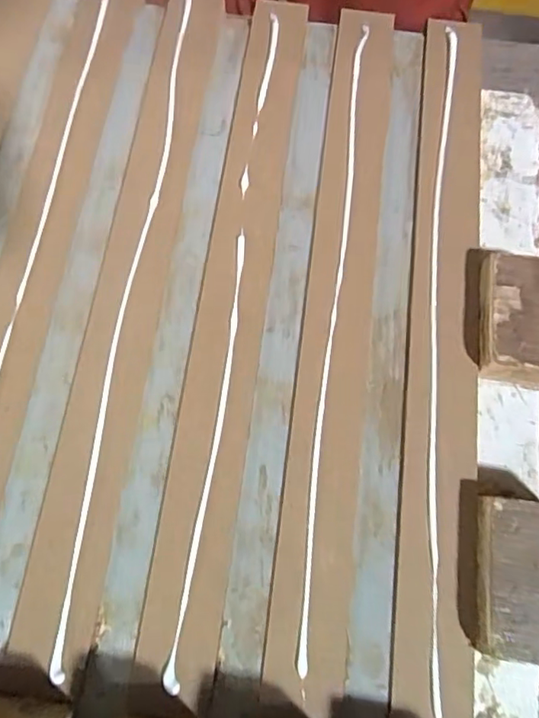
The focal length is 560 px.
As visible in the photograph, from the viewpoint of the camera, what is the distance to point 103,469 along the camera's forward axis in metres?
0.16

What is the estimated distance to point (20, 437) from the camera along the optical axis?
0.523 ft

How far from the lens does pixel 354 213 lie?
18.0 centimetres

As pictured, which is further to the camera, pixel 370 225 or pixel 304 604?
pixel 370 225

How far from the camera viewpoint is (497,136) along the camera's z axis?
0.20 metres

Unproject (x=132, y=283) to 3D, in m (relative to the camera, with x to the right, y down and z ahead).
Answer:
(-0.042, -0.023, 0.171)

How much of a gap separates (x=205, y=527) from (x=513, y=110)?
7.16 inches

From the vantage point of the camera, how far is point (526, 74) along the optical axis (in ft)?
0.75

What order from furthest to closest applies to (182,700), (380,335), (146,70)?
(146,70), (380,335), (182,700)

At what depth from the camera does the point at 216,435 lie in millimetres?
159

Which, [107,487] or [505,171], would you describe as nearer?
[107,487]

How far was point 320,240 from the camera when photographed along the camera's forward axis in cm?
17.9

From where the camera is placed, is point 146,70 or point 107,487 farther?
point 146,70

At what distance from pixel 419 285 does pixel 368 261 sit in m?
0.02

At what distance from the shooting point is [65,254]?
0.17 m

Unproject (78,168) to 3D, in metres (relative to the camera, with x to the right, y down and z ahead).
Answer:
(-0.064, -0.064, 0.183)

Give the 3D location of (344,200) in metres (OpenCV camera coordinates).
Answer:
(0.025, -0.052, 0.181)

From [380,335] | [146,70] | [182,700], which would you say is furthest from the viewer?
[146,70]

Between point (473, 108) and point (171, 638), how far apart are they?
19.1 centimetres

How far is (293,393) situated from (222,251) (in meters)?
0.05

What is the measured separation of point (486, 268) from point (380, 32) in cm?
10.1

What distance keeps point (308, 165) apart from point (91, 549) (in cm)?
13.5

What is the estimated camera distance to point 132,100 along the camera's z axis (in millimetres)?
192
